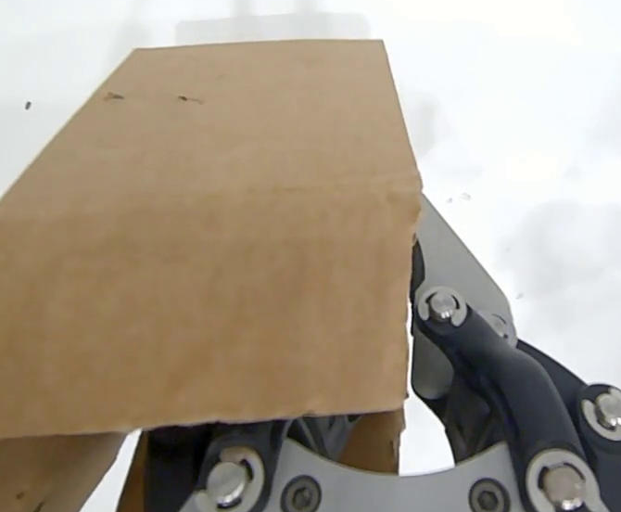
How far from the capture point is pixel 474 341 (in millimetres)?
86

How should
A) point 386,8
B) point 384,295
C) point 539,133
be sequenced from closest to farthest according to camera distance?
point 384,295 → point 386,8 → point 539,133

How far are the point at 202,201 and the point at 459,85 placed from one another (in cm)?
16.7

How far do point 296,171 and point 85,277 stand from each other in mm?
36

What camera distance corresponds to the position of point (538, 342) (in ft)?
0.895

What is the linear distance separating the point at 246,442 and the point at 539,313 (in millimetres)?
243

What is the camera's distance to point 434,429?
0.971 feet

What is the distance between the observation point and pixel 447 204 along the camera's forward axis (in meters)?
0.226

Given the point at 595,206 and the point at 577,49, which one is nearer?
the point at 577,49

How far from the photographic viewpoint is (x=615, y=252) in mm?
247

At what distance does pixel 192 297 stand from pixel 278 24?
151 millimetres

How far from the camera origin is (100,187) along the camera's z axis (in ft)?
0.278

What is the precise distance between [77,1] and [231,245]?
0.163 meters

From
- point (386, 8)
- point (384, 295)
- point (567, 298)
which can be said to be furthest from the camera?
point (567, 298)

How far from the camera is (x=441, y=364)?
9.2 centimetres

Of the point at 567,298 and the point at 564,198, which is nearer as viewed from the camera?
the point at 564,198

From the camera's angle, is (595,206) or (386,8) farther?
(595,206)

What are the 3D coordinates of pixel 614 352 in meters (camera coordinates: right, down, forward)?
(0.206, 0.069, 0.283)

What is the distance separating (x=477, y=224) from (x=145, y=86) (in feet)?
0.584

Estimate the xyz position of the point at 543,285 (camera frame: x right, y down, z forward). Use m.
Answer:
(0.140, 0.019, 0.253)

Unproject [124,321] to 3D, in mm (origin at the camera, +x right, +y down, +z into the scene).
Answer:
(-28, 10, 74)

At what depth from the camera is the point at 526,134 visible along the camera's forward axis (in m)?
0.211

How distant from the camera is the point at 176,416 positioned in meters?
0.072
